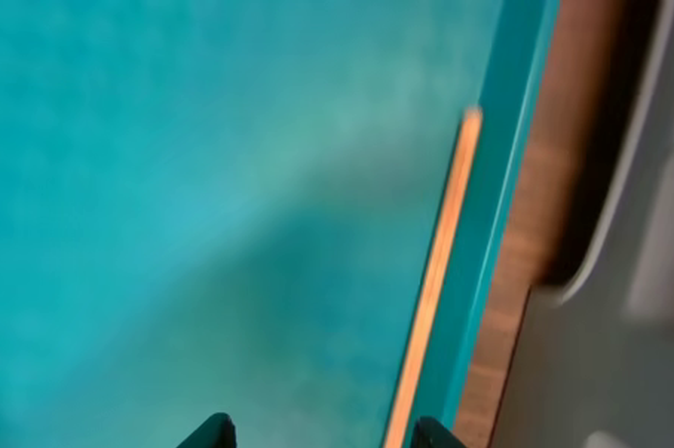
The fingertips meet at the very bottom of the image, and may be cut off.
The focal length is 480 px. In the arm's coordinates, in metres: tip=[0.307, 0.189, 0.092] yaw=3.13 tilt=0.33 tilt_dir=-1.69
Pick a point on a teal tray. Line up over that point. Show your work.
Teal tray: pixel (149, 168)
Where the gripper would land: (312, 328)
Gap right in the picture ≈ -0.063 m
Gap up in the picture ≈ 0.062 m
Picture right, in the arm's axes = (cos(yaw), sin(yaw)) = (cos(3.13), sin(3.13)) = (-1.000, 0.012)
Picture up, in the arm's axes = (-sin(yaw), cos(yaw)) = (-0.012, -1.000)
Move = gap right × picture right + gap up × picture up = -0.063 × (-1.000, 0.012) + 0.062 × (-0.012, -1.000) = (0.062, -0.063) m
New position = tip + move = (0.307, 0.189) + (0.062, -0.063) = (0.369, 0.126) m
Distance to move = √(0.062² + (-0.063)²) = 0.088 m
Already lined up (within 0.02 m)? 0.088 ≥ 0.02, so no
